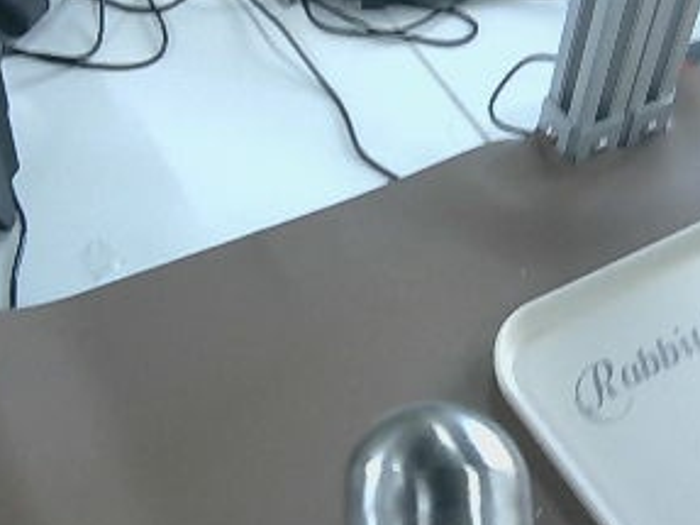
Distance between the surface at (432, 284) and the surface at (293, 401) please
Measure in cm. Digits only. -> 9.2
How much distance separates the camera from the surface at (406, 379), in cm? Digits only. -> 50.8
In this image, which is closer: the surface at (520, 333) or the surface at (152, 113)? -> surface at (520, 333)
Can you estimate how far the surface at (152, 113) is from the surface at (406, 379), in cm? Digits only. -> 34.3
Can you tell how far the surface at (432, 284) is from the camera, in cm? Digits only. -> 54.2
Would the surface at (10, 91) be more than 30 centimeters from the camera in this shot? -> yep
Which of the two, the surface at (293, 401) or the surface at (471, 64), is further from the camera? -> surface at (471, 64)
